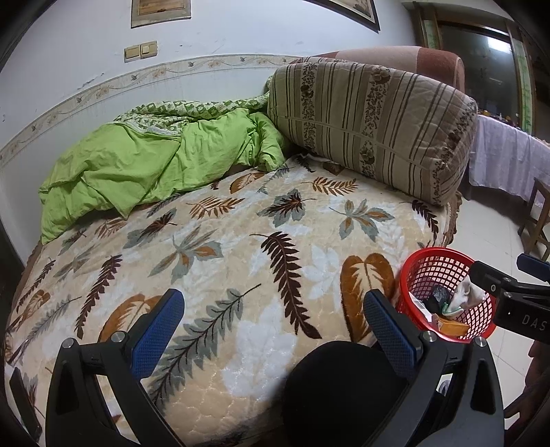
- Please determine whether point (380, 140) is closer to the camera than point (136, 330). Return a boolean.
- false
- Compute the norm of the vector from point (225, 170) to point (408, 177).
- about 60.8 cm
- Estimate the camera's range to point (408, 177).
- about 46.2 cm
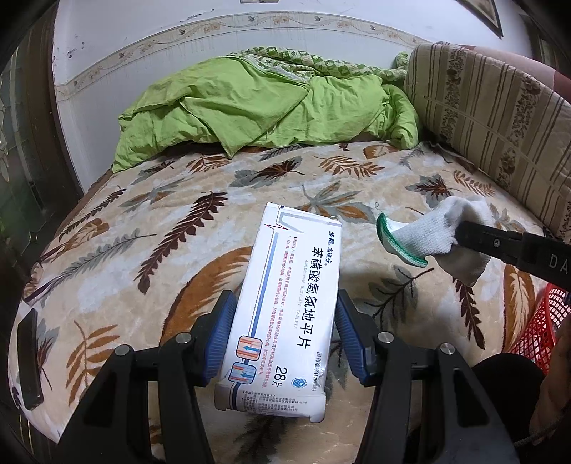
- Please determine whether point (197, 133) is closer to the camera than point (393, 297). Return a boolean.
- false
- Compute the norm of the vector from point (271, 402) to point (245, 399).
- about 1.2 cm
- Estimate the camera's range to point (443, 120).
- about 50.8 cm
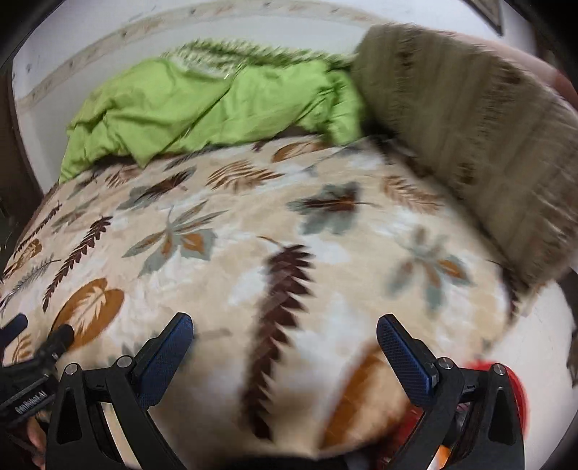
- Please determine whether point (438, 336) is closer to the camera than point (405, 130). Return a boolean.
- true
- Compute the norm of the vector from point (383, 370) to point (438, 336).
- about 8.2 cm
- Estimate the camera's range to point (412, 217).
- about 33.6 cm
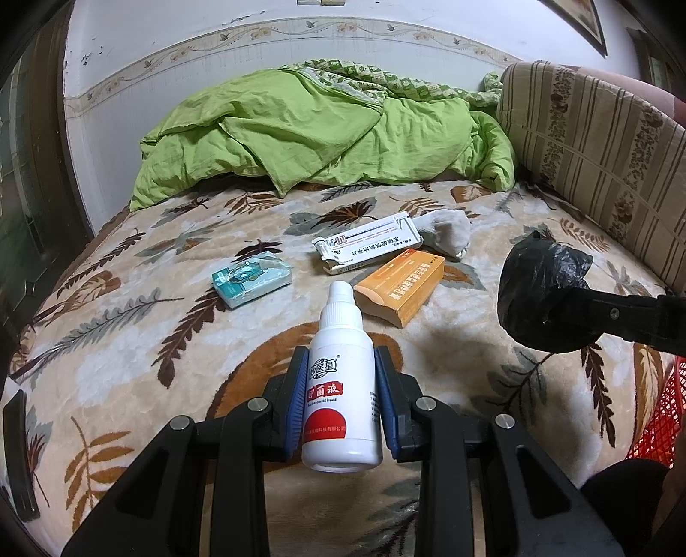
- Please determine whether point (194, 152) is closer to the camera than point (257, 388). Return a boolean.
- false
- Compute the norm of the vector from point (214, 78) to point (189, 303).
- about 84.1 cm
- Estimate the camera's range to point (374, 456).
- about 7.5 cm
